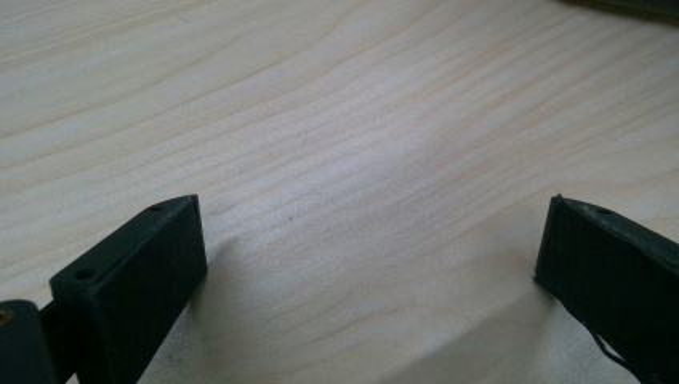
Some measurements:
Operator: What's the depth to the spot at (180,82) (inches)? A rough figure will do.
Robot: 5 inches
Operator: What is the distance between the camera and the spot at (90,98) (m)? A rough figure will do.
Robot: 0.13 meters
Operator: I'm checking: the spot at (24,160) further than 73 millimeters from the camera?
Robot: yes
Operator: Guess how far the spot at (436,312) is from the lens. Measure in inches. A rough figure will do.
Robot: 4 inches
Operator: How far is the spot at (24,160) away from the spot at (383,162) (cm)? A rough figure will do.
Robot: 12 centimeters
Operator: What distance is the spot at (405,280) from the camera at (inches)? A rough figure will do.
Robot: 4 inches
